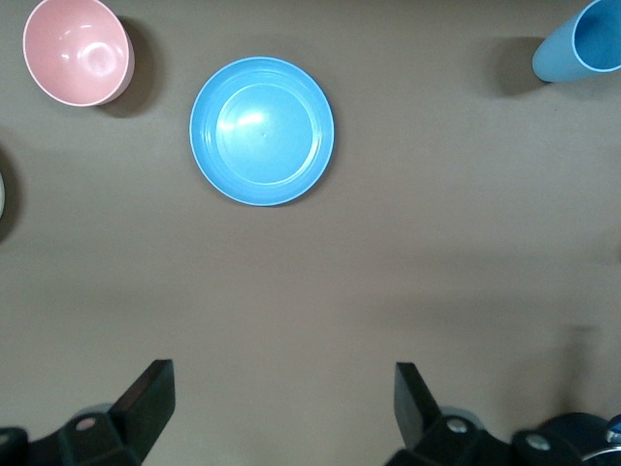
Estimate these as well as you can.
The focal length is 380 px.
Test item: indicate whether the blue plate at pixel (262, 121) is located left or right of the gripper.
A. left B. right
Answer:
A.
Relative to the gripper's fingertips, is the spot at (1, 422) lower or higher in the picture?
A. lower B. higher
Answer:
A.
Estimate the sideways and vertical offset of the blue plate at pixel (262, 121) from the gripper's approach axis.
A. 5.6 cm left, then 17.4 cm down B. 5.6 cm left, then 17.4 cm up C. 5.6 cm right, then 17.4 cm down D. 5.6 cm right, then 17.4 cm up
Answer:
B.
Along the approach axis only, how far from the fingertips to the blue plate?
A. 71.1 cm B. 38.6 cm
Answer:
B.
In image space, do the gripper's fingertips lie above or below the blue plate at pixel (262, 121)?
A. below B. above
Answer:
A.
